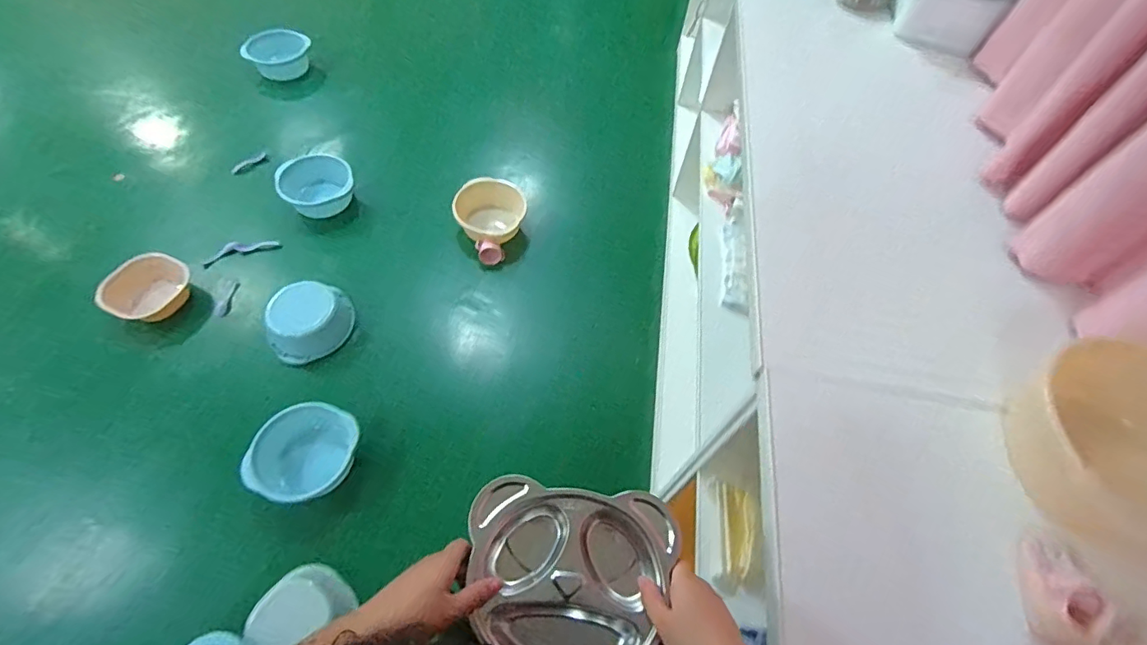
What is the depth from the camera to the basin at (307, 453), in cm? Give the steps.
Edges: (240, 461), (354, 461)
True span across the line of sight: about 33.3 cm
Span in the image = 354 - 240 = 114 px
Focal length: about 510 px
Depth = focal length * true span / span in the image = 510 * 33.3 / 114 = 149.0 cm
